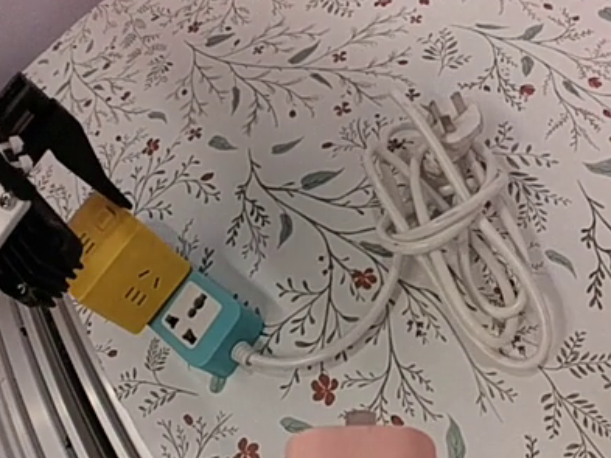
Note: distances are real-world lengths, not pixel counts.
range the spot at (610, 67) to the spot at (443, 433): 295 mm
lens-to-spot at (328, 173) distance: 382 mm
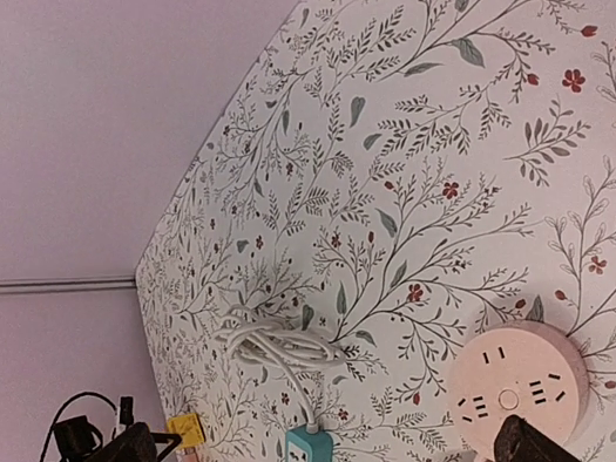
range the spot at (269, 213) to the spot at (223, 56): 227 mm
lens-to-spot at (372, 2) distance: 359 mm
